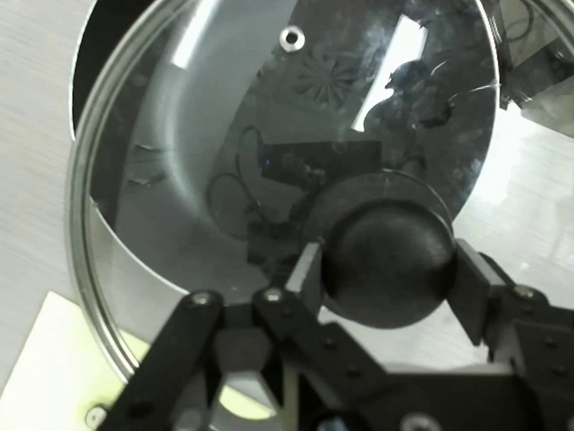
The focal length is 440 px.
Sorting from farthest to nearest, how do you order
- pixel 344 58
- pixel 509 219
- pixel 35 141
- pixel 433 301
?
1. pixel 35 141
2. pixel 509 219
3. pixel 344 58
4. pixel 433 301

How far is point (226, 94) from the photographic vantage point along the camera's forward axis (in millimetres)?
205

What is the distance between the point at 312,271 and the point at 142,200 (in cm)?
11.2

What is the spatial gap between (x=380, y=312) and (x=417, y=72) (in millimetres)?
110

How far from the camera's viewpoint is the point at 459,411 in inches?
3.35

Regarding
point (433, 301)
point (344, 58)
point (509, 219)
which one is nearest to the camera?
point (433, 301)

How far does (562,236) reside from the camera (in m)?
0.344

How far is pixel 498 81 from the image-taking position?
20.2cm

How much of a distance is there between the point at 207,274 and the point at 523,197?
26.1 cm

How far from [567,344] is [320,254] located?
80mm

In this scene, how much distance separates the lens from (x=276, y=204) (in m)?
0.213

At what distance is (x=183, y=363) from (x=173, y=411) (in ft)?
0.044

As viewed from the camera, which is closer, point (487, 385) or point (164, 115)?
point (487, 385)

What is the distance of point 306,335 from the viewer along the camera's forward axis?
102mm

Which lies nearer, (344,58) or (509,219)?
(344,58)

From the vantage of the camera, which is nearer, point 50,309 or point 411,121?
point 411,121

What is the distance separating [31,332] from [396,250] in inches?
15.01

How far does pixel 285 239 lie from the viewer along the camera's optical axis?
215 millimetres

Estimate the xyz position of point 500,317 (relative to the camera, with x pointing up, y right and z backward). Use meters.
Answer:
(-0.027, 0.058, -0.118)

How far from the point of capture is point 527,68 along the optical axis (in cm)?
20.6

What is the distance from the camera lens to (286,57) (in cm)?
19.9

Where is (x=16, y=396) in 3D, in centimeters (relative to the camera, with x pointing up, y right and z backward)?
(-16.6, -24.7, -41.3)

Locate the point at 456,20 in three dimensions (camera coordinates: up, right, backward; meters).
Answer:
(0.086, 0.075, -0.195)
